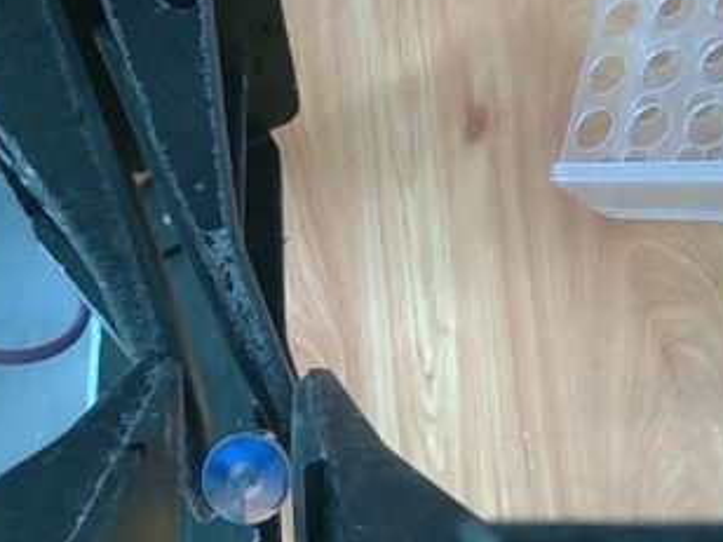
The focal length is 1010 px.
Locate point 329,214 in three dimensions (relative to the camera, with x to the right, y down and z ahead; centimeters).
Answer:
(-1.5, -2.5, 44.3)

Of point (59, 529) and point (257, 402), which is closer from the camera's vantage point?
point (59, 529)

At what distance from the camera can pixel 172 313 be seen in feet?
0.499

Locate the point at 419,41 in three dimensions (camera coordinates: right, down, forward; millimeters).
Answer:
(24, -99, 437)

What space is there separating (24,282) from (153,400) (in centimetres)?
53.6

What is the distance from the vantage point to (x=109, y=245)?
147 mm

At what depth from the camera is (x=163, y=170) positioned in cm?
14.9

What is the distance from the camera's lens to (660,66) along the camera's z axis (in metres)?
0.310

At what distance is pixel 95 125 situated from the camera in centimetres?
14.5

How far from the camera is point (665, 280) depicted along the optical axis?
1.063 feet

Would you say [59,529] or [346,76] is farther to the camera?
[346,76]

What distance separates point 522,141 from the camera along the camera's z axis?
38.1 cm

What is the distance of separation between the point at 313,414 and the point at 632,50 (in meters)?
0.236

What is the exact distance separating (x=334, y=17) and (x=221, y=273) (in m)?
0.354

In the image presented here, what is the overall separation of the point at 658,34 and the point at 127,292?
22.0 cm

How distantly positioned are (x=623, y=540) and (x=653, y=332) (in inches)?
11.68

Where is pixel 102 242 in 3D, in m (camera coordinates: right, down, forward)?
(-0.039, -0.004, 0.147)

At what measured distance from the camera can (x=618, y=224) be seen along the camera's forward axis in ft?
1.122

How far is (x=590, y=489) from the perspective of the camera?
1.049ft

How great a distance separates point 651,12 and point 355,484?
26.0 centimetres

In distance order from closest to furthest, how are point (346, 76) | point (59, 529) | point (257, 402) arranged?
point (59, 529), point (257, 402), point (346, 76)

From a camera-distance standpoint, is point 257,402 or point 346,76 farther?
point 346,76

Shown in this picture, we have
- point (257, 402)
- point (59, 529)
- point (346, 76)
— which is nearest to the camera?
point (59, 529)
